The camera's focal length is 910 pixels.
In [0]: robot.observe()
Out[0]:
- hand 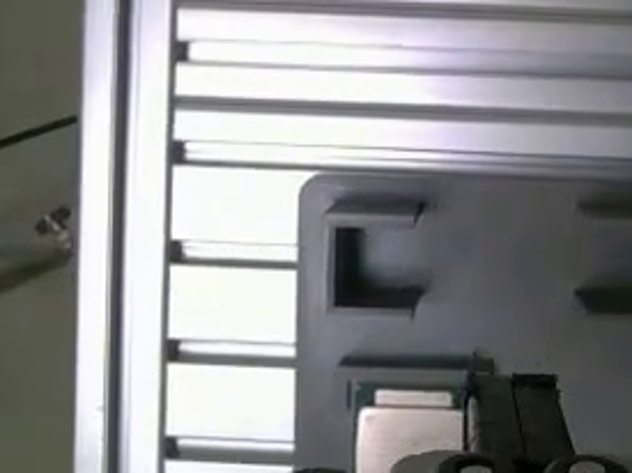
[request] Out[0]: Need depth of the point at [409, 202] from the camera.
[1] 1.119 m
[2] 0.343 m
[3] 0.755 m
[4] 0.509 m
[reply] 2
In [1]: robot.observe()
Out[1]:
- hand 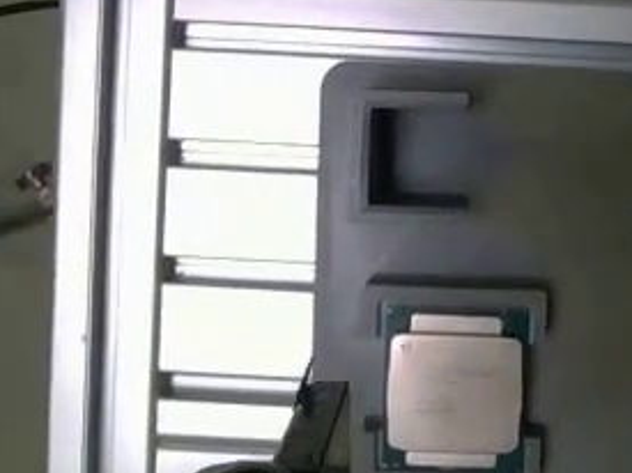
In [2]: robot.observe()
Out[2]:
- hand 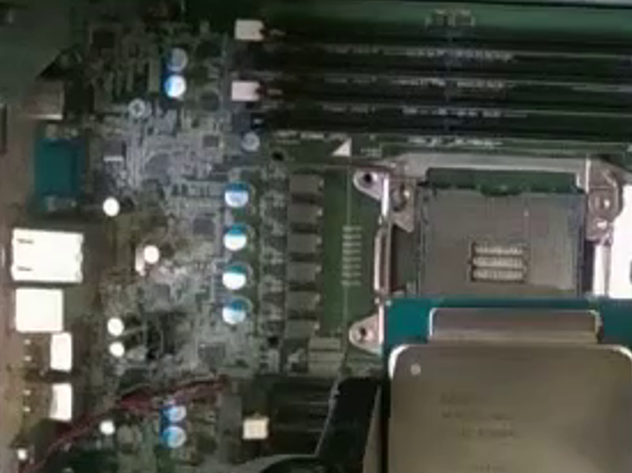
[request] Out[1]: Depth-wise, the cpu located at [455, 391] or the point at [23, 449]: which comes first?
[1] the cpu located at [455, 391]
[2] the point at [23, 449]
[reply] 1
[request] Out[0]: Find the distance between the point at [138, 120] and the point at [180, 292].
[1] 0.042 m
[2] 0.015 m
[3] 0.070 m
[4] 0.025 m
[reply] 3
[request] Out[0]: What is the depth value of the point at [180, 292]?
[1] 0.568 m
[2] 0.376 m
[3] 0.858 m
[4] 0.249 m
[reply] 2
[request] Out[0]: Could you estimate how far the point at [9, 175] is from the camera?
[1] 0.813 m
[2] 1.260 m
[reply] 2
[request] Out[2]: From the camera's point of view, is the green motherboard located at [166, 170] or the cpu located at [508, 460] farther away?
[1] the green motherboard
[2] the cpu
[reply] 1
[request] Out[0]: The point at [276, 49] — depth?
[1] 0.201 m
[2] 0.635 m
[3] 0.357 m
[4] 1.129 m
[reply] 3
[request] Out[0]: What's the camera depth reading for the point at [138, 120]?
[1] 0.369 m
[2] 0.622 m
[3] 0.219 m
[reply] 1
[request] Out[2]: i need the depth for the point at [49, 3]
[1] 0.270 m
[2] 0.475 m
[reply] 1
